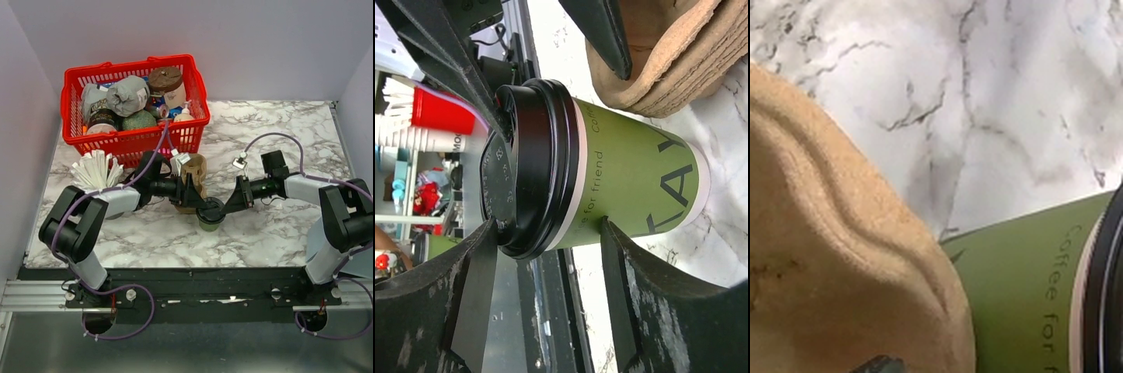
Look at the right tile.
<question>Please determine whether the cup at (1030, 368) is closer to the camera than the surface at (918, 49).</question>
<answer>Yes.</answer>
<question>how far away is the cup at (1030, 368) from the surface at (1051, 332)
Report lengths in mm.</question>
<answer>Around 10 millimetres.</answer>
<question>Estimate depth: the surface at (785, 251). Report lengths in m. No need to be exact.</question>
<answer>Around 0.15 metres.</answer>
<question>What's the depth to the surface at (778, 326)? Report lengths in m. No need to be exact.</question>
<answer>Around 0.16 metres.</answer>
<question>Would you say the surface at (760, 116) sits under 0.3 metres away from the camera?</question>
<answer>Yes.</answer>
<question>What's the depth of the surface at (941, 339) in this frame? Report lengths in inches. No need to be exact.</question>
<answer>Around 6 inches.</answer>
